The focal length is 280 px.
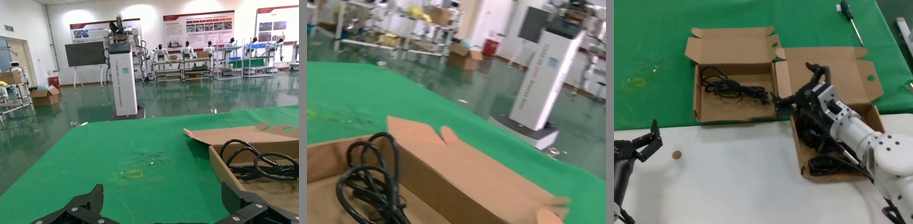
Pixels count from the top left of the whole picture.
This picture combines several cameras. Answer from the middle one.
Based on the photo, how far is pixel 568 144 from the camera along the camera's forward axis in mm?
3256

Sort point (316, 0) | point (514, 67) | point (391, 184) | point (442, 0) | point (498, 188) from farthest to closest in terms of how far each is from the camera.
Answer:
point (514, 67) > point (442, 0) > point (316, 0) > point (498, 188) > point (391, 184)

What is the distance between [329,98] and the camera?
635 mm

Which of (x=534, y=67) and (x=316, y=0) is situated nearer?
(x=534, y=67)

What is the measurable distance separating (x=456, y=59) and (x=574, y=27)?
349.9 centimetres

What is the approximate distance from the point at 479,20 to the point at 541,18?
1460 mm

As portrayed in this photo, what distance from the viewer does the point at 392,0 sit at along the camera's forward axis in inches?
182.97

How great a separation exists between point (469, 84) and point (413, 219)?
13.827 ft

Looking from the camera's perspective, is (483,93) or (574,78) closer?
(483,93)

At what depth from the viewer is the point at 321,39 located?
14.908 ft

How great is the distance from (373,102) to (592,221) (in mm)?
536

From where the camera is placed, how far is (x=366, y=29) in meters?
4.87

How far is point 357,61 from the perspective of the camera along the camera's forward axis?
4.04 meters

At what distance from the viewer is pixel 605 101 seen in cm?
583.1

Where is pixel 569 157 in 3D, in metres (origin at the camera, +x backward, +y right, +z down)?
(-2.898, 1.217, 0.488)

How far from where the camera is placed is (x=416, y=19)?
4.69m

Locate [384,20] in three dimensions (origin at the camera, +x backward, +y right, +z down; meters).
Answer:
(-5.045, -1.238, -1.582)
